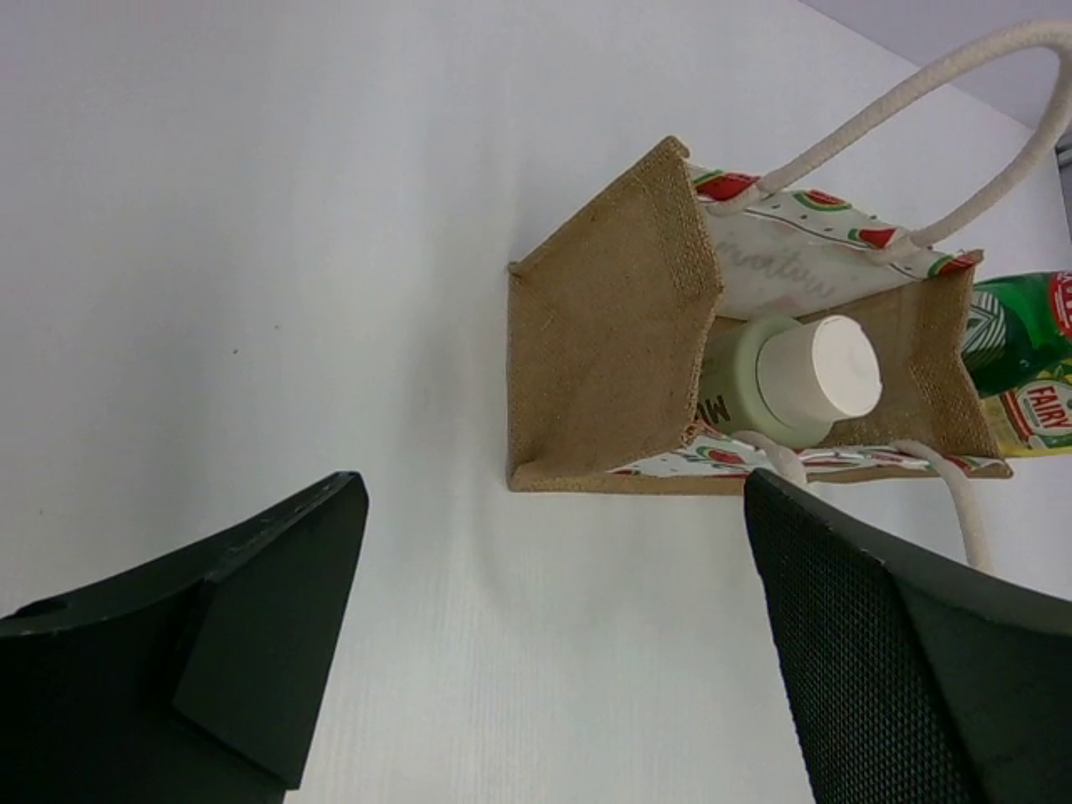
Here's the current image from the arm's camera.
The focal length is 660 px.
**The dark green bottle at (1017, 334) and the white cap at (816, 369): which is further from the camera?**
The dark green bottle is further away.

